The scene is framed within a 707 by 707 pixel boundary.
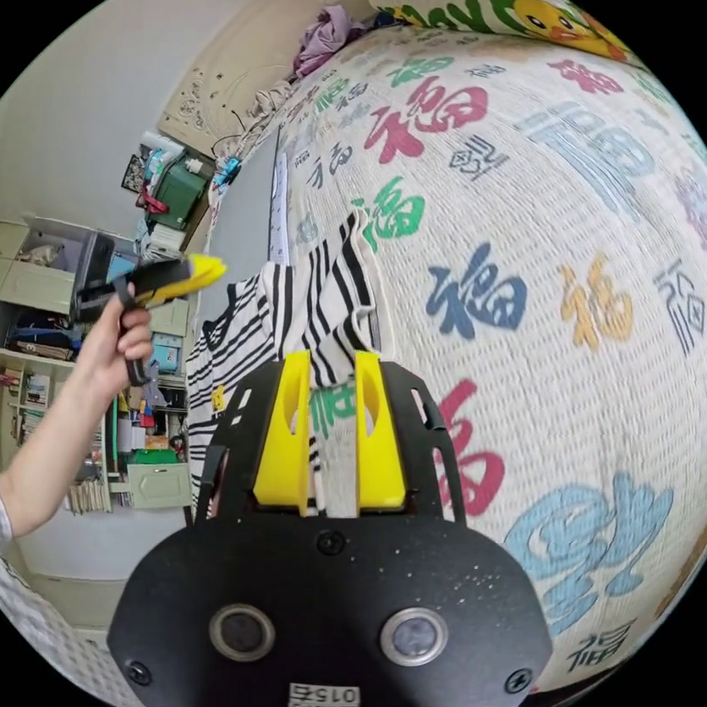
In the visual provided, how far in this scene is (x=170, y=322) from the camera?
2.035m

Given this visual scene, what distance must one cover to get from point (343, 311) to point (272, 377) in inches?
8.16

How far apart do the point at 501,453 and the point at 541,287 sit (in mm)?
138

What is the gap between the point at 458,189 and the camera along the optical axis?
21.4 cm

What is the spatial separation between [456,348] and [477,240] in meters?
0.106

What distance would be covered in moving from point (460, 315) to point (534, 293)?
0.068 meters

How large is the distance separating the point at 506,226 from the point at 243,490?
0.266 m

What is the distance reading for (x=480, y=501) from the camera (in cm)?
16.3

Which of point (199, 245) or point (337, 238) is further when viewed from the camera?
point (199, 245)

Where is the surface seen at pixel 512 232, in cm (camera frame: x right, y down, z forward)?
(14.7, -11.1, 17.6)

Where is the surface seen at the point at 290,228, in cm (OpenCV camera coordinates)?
(-11.8, -24.1, 41.5)

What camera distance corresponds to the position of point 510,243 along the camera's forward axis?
6.98 inches

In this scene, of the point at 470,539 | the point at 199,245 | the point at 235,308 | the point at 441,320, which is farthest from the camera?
the point at 199,245

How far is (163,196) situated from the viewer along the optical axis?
45.02 inches

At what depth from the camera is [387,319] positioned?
0.819ft

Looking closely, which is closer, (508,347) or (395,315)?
(508,347)

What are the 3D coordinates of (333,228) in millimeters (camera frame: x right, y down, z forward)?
(-28, -187, 330)

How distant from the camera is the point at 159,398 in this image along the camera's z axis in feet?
4.562

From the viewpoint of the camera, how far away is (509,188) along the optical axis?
7.04 inches

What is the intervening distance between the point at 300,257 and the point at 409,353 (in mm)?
260

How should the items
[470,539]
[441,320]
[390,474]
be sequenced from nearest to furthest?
[470,539]
[390,474]
[441,320]

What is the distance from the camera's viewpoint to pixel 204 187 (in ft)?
4.123
